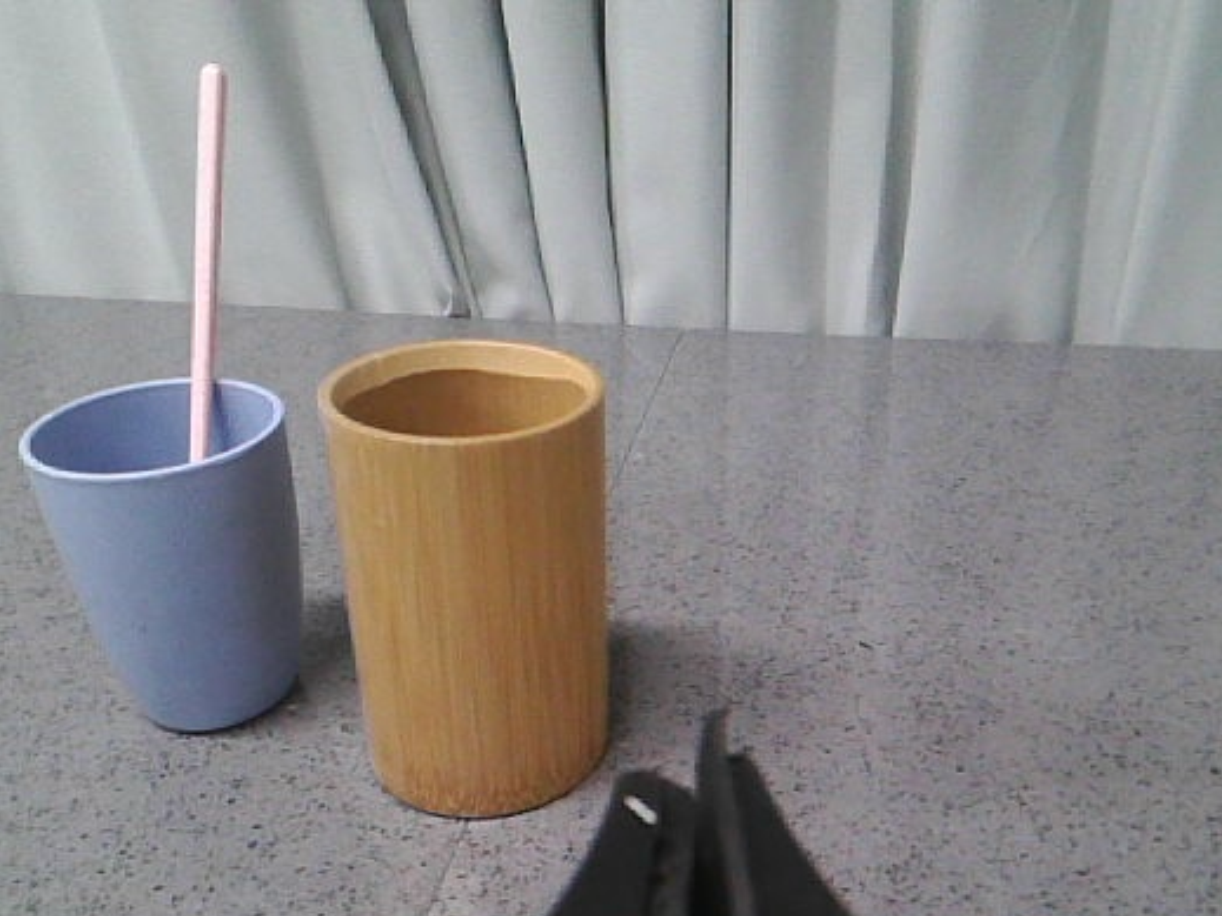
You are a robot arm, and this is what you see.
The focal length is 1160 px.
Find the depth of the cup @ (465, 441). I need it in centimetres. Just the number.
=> 30.9
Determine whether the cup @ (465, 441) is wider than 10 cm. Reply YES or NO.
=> NO
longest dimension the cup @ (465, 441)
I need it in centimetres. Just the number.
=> 14.9
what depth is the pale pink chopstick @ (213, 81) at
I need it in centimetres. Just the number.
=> 34.4
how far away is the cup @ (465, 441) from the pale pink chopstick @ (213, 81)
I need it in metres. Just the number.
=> 0.139
